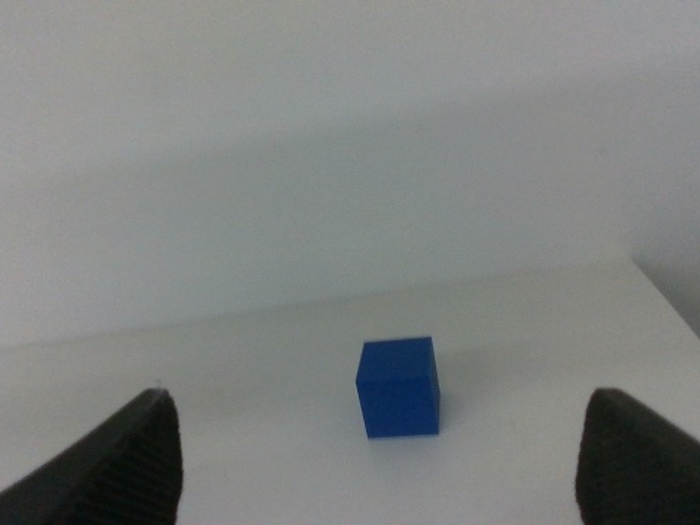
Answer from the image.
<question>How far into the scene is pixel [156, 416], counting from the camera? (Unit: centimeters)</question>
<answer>about 10.5 cm</answer>
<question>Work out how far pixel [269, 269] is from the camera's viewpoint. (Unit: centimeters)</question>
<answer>about 66.4 cm</answer>
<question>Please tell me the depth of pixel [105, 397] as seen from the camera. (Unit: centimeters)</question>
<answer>about 56.1 cm</answer>
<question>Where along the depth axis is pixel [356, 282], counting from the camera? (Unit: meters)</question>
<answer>about 0.666 m</answer>
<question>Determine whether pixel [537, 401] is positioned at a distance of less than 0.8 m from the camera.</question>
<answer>yes</answer>
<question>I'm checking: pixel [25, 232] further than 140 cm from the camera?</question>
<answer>no</answer>
